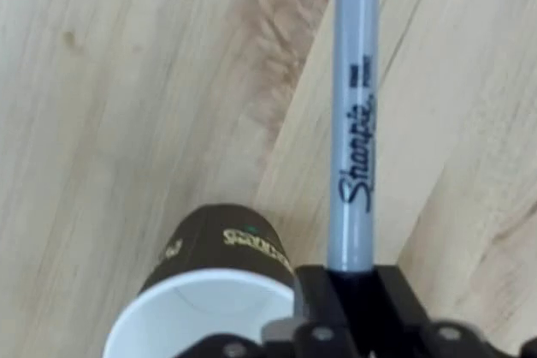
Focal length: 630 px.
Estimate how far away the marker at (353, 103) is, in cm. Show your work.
Physical span ≈ 1.1 cm
Edges: (333, 103), (376, 105)
Span in pixels = √((376 - 333)² + (105 - 103)²) = 43 px
Distance = focal length × physical span / span in pixels = 630 × 1.1 / 43 = 16.1 cm
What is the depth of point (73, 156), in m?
0.317
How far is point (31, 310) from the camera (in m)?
0.354
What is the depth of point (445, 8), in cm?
28.7
